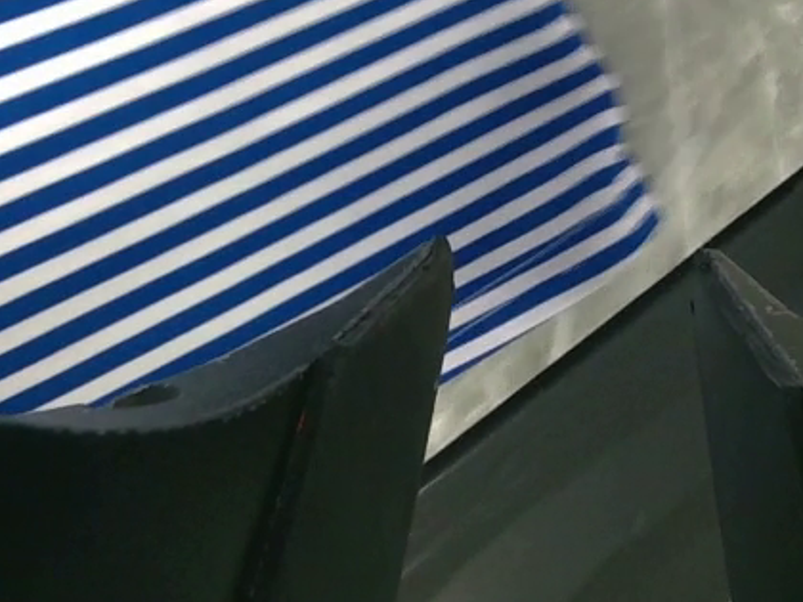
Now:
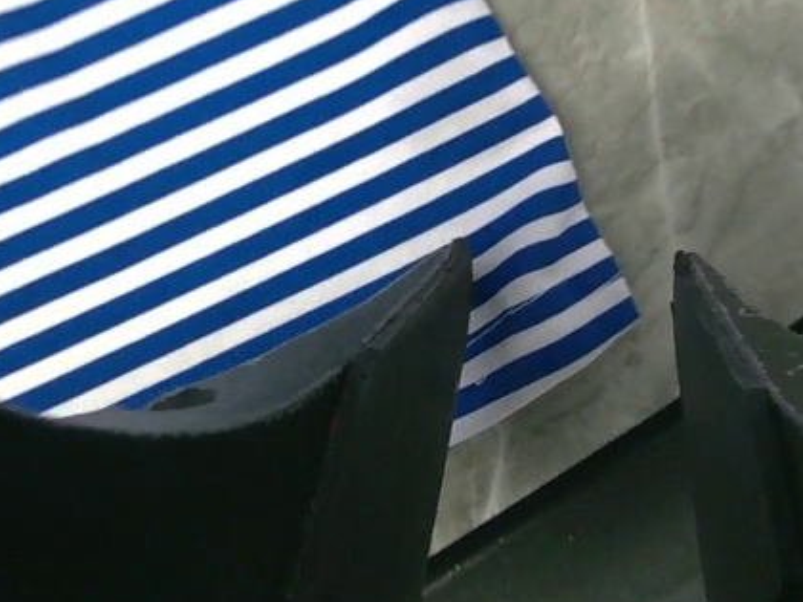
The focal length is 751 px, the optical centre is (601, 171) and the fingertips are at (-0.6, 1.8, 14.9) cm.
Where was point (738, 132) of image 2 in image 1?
[724, 64]
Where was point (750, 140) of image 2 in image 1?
[731, 69]
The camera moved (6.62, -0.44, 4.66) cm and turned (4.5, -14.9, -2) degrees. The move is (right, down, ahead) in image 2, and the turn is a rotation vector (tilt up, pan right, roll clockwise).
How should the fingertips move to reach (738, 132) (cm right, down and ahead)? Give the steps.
Match in image 1: (724, 64)
Lens distortion: small
Without the rotation = (724, 64) rotated by (-4.5, 14.9, 2) degrees = (940, 126)
Disparity in x = 940 - 738 = 202 px
Pixels from centre = 940 - 601 = 339 px
Depth = (focal length * move right - pixels from centre * move ahead) / disparity = (751 * 6.62 - 339 * 4.66) / 202 = (4971.62 - 1579.74) / 202 = 3391.88 / 202 = 16.8 cm
Right of the camera = (x - centre x) * depth / focal length = (738 - 601) * 16.8 / 751 = 3.1 cm
Down from the camera = (y - centre y) * depth / focal length = (132 - 171) * 16.8 / 751 = -0.9 cm
From the fingertips = (right, down, depth) - fingertips = (3.1, -0.9, 16.8) - (-0.6, 1.8, 14.9) = (3.7, -2.7, 1.9) cm
Between the fingers? no
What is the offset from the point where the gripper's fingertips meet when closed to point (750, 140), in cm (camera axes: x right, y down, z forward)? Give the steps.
Match in image 1: (731, 69)
Lens distortion: small
Without the rotation = (731, 69) rotated by (-4.5, 14.9, 2) degrees = (948, 131)
Disparity in x = 948 - 750 = 198 px
Pixels from centre = 948 - 601 = 347 px
Depth = (focal length * move right - pixels from centre * move ahead) / disparity = (751 * 6.62 - 347 * 4.66) / 198 = (4971.62 - 1617.02) / 198 = 3354.6 / 198 = 16.9 cm
Right of the camera = (x - centre x) * depth / focal length = (750 - 601) * 16.9 / 751 = 3.4 cm
Down from the camera = (y - centre y) * depth / focal length = (140 - 171) * 16.9 / 751 = -0.7 cm
From the fingertips = (right, down, depth) - fingertips = (3.4, -0.7, 16.9) - (-0.6, 1.8, 14.9) = (4.0, -2.5, 2.0) cm
Between the fingers? no
